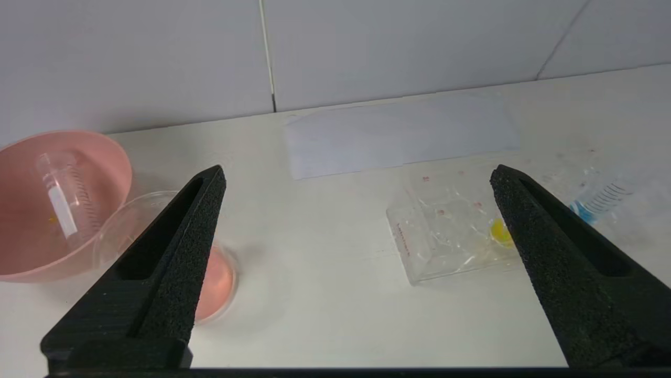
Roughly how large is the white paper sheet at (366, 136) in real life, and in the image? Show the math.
Physical size: about 31.4 cm
Edges: (288, 147), (511, 117)
Apparent size = sqrt((511 - 288)^2 + (147 - 117)^2) = 225 px
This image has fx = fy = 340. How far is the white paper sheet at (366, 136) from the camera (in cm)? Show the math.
Depth = focal length * physical size / apparent size = 340 * 31.4 / 225 = 47.4 cm
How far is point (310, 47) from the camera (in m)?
0.39
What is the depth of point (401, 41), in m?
0.41
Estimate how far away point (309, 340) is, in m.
0.31
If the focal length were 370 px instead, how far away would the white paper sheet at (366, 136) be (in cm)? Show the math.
Depth = focal length * physical size / apparent size = 370 * 31.4 / 225 = 51.6 cm
